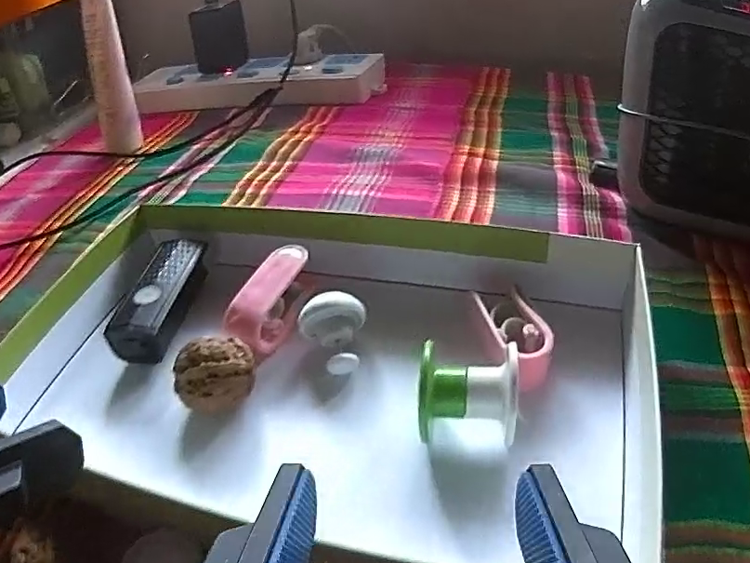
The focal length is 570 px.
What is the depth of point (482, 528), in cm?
16.6
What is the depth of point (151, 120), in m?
0.466
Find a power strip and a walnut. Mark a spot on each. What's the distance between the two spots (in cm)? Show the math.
Power strip: pixel (345, 78), depth ≈ 42.9 cm
Walnut: pixel (216, 368), depth ≈ 18.8 cm
Difference across the image ≈ 22.0 cm
Depth difference = 42.9 - 18.8 = 24.1 cm
Total distance = √(difference across the image² + depth difference²) = √(22.0² + 24.1²) = 32.6 cm
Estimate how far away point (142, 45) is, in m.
0.583
